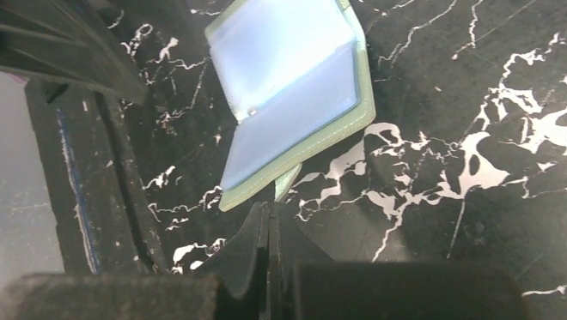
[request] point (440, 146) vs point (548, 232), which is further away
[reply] Point (440, 146).
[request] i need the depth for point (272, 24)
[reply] 24.2 cm.
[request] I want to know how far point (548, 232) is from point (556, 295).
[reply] 2.8 cm.
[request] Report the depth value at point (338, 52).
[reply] 21.8 cm.
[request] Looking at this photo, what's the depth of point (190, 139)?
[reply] 29.3 cm.
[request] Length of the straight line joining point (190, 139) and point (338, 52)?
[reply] 13.8 cm.
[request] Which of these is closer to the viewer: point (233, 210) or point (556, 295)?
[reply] Point (556, 295).
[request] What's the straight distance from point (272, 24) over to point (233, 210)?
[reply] 13.1 cm.
